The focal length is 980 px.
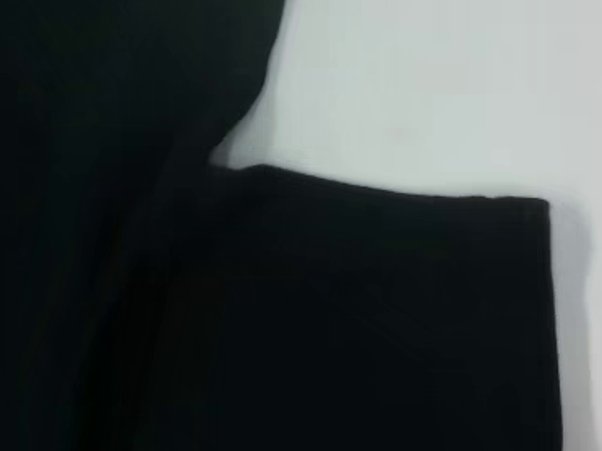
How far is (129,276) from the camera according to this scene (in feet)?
0.752

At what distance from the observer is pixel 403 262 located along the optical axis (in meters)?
0.219

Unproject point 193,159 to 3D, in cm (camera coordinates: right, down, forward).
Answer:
(-2.6, -1.6, 23.5)

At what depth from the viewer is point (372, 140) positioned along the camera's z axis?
0.751 ft

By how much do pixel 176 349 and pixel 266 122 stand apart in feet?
0.190

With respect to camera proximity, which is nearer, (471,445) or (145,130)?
(471,445)

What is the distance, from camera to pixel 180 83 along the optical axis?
0.792 ft

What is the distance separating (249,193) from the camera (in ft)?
0.754

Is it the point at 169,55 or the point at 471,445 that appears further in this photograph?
the point at 169,55

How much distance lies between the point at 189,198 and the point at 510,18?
87mm

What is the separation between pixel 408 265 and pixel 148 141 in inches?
2.76

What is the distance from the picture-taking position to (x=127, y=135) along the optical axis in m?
0.239

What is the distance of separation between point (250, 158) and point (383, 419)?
68mm

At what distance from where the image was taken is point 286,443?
21.1cm

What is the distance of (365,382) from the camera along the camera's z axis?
0.212 m

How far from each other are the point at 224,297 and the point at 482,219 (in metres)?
0.060

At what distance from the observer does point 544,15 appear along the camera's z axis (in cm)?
23.2

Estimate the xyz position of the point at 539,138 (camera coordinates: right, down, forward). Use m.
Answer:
(0.053, -0.019, 0.223)

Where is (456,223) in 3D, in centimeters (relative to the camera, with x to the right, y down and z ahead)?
(3.4, -0.1, 22.0)

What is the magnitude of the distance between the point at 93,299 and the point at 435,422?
0.082 m
